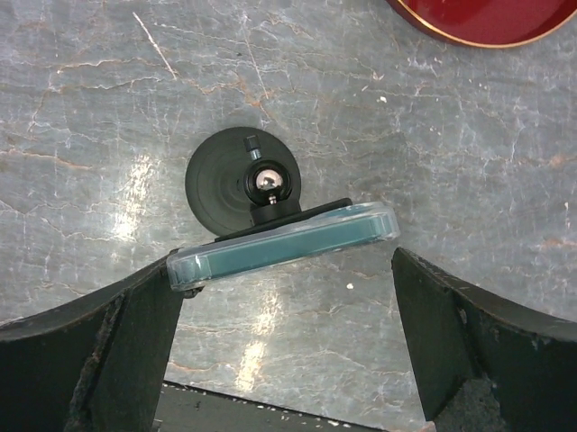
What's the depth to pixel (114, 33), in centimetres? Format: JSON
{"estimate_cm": 32.3}
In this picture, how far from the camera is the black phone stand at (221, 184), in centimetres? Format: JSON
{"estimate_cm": 33.8}
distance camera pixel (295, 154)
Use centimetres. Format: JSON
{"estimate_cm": 36.2}
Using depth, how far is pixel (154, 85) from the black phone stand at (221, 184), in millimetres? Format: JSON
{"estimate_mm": 113}
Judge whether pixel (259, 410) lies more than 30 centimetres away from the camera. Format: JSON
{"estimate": true}
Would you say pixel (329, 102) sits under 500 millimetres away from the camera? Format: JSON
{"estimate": true}
